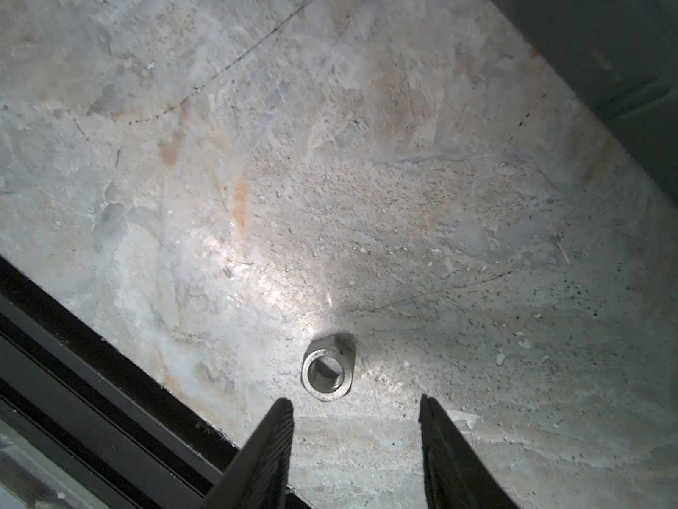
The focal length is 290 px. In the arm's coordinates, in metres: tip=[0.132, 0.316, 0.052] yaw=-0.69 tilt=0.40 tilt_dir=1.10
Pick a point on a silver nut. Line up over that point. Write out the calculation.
Silver nut: pixel (326, 375)
Going straight down, the gripper lands at: (356, 361)
Error right in the picture ≈ -0.015 m
Error up in the picture ≈ -0.007 m
Picture right, in the arm's axes = (cos(yaw), sin(yaw)) = (cos(-0.69), sin(-0.69)) = (0.771, -0.637)
Picture up, in the arm's axes = (-sin(yaw), cos(yaw)) = (0.637, 0.771)
Move = error right × picture right + error up × picture up = -0.015 × (0.771, -0.637) + (-0.007) × (0.637, 0.771) = (-0.016, 0.004) m
Target = tip + move = (0.132, 0.316) + (-0.016, 0.004) = (0.116, 0.320) m
Distance to move = √((-0.016)² + 0.004²) = 0.016 m
Lined up before the move (within 0.02 m)? 0.016 < 0.02, so yes
